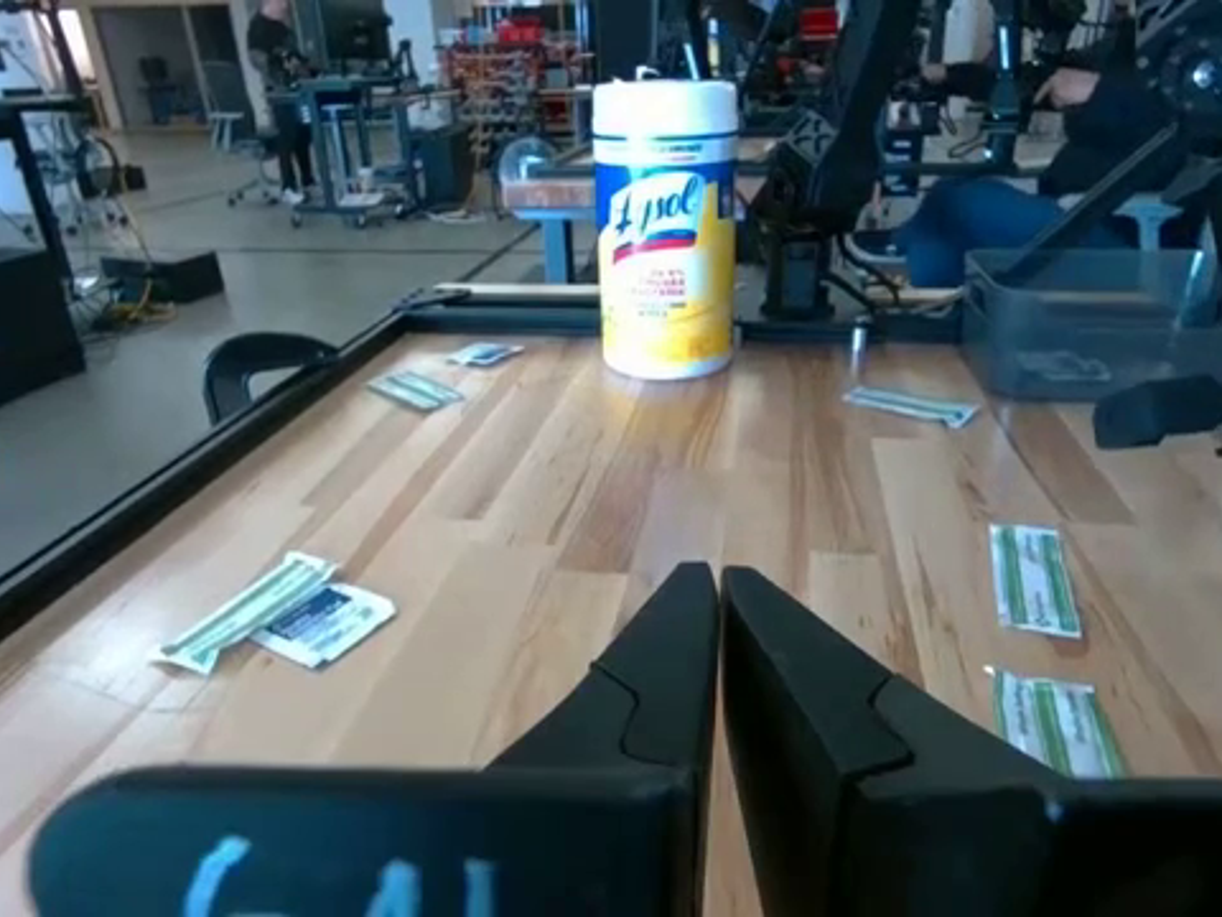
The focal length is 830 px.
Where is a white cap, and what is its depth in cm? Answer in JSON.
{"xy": [650, 105], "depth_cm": 56.1}
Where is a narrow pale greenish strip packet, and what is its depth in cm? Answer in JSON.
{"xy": [1050, 717], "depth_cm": 31.5}
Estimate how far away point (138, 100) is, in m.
4.675
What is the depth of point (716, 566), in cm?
41.4
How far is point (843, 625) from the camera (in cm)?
37.0
